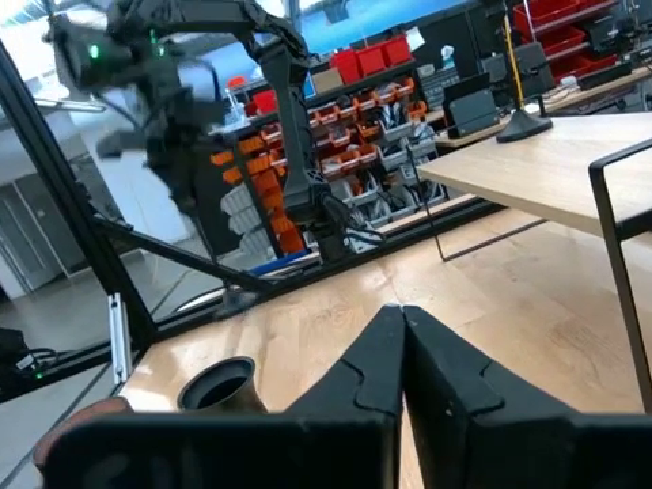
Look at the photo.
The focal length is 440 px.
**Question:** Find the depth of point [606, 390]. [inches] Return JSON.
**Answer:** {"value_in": 12.1}

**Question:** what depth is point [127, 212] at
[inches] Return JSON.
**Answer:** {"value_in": 160.4}

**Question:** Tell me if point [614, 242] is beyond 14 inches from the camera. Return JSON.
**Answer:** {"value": false}

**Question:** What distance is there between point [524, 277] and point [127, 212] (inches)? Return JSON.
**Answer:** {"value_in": 161.9}

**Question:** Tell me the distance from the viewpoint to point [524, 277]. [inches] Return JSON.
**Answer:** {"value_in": 20.0}

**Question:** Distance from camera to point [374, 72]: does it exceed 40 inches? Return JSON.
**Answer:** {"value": true}

